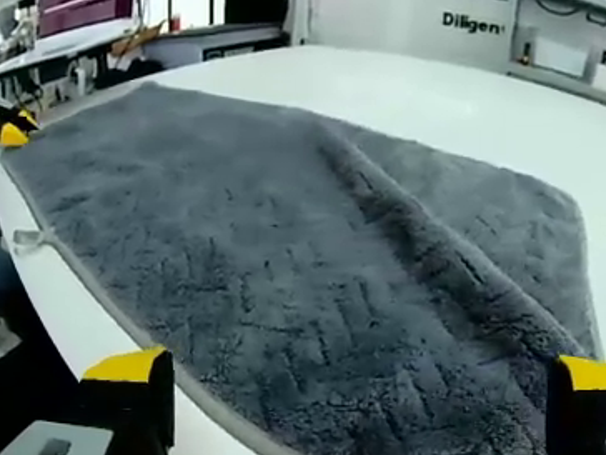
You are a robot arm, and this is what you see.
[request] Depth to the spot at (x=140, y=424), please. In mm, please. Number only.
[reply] 70
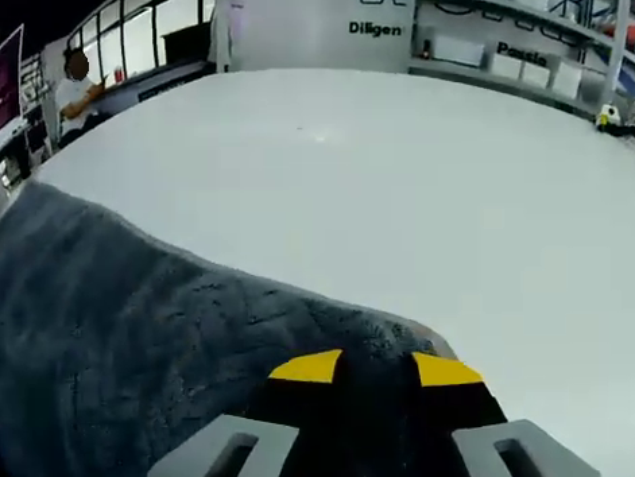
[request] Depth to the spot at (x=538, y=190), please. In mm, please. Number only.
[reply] 230
